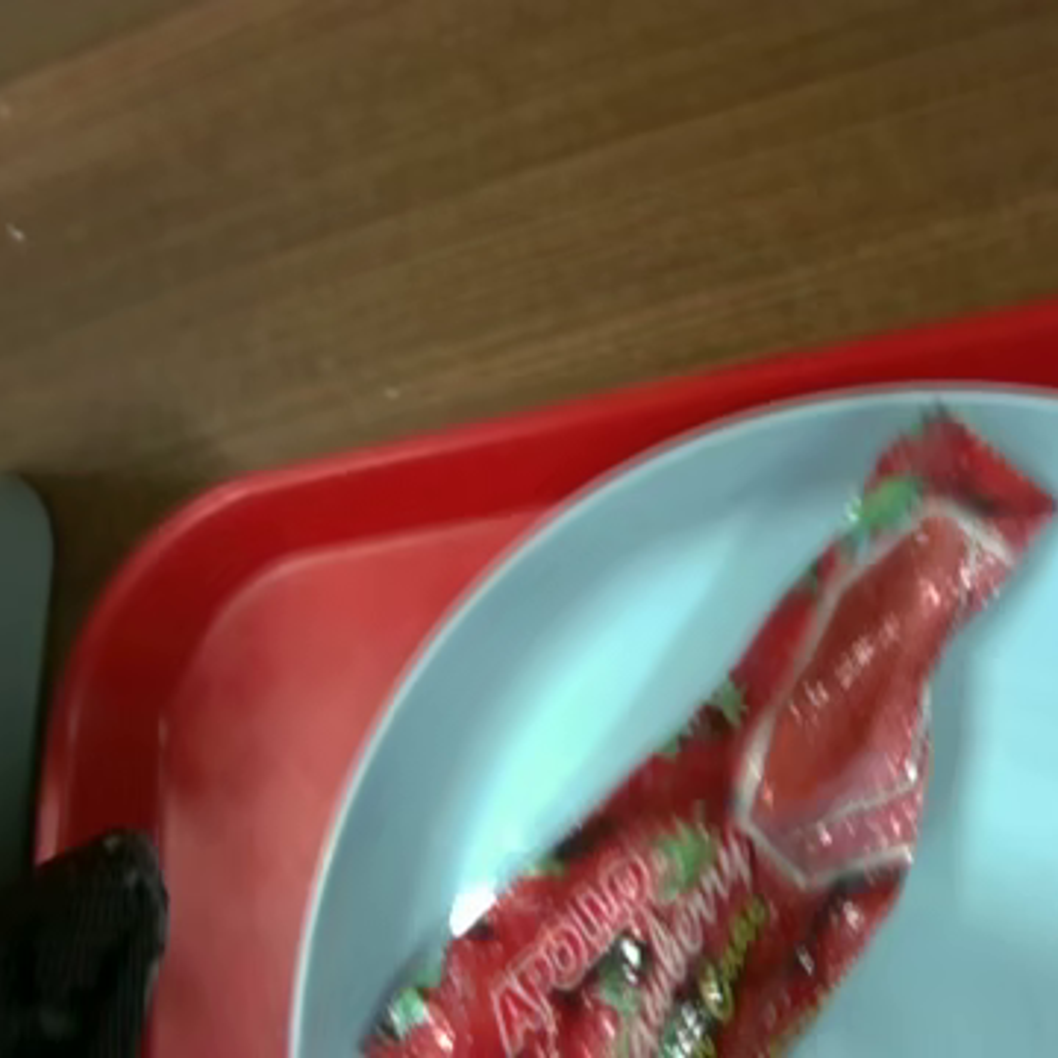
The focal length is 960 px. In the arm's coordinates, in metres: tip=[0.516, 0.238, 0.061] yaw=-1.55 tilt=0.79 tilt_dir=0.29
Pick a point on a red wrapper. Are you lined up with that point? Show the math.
Red wrapper: pixel (665, 944)
Where the gripper would land if lowered vertically: (707, 866)
Offset right in the image ≈ -0.006 m
Offset up in the image ≈ -0.011 m
Image right, in the arm's axes = (cos(yaw), sin(yaw)) = (cos(-1.55), sin(-1.55)) = (0.021, -1.000)
Image up, in the arm's axes = (-sin(yaw), cos(yaw)) = (1.000, 0.021)
Move = offset right * image right + offset up * image up = -0.006 * (0.021, -1.000) + (-0.011) * (1.000, 0.021) = (-0.011, 0.006) m
Goal = tip + move = (0.516, 0.238) + (-0.011, 0.006) = (0.505, 0.244) m
Distance to move = sqrt((-0.011)^2 + 0.006^2) = 0.013 m
Lined up (within 0.02 m)? 0.013 < 0.02, so yes
